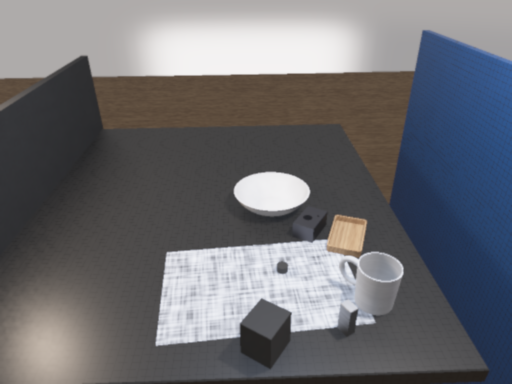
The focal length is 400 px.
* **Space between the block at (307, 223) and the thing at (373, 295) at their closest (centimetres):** 11.6
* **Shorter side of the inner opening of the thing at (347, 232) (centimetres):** 6.2
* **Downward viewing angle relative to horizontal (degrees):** 30
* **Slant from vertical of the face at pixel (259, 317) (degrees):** 90
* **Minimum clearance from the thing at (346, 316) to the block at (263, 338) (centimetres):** 8.0
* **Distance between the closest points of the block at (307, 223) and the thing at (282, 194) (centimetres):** 1.3
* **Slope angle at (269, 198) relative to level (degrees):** 3
